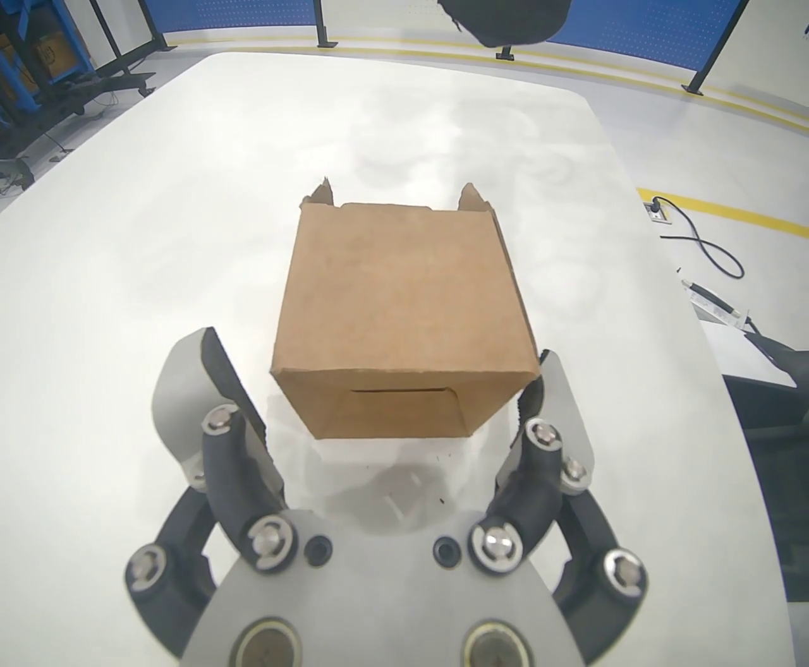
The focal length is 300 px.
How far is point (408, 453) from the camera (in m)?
0.152
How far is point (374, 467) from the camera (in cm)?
14.8
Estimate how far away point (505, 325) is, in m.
0.096
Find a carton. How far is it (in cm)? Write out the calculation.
Location: (398, 285)
Edge pixels: (277, 331), (523, 304)
Span in pixels = √((523 − 277)² + (331 − 304)²) = 247 px
Physical span ≈ 8.1 cm
Distance = focal length × physical span / span in pixels = 300 × 8.1 / 247 = 9.8 cm
